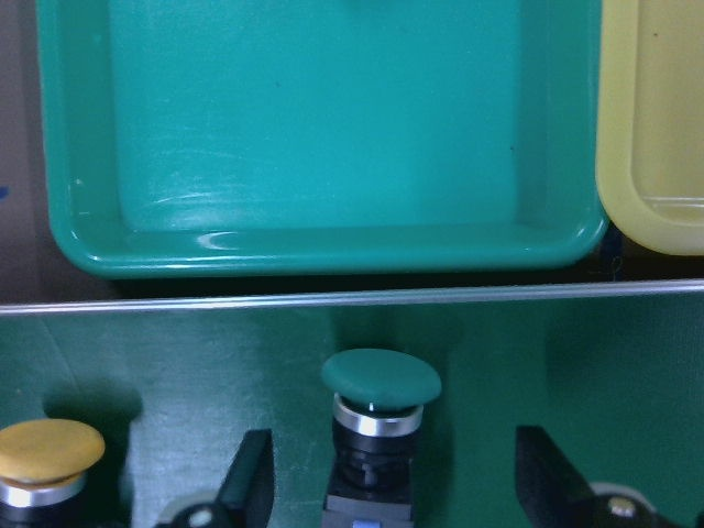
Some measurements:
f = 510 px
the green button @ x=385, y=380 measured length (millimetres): 42
